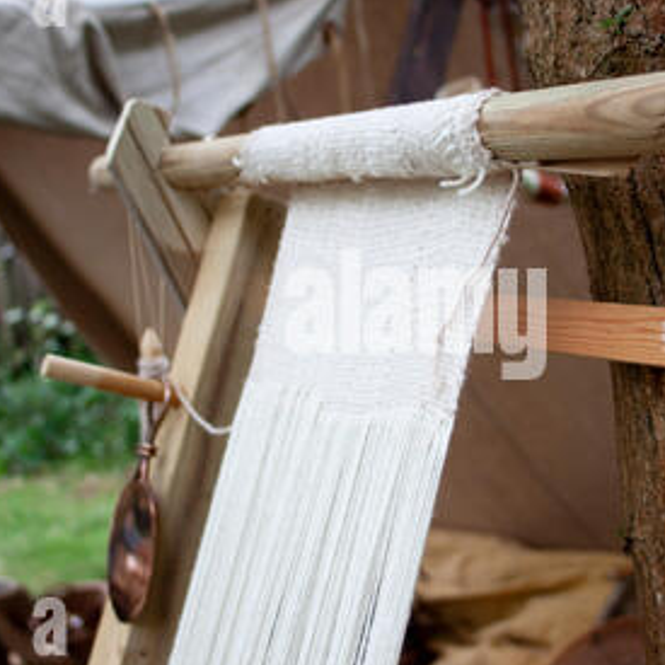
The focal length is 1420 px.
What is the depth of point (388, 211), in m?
1.53
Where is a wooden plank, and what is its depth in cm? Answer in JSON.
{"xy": [184, 438], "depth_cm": 169.2}
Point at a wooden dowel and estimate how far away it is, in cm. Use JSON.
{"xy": [105, 378], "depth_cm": 162.0}
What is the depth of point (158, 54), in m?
2.45
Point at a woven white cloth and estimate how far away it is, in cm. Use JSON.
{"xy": [347, 397], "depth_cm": 150.5}
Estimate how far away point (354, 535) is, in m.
1.45
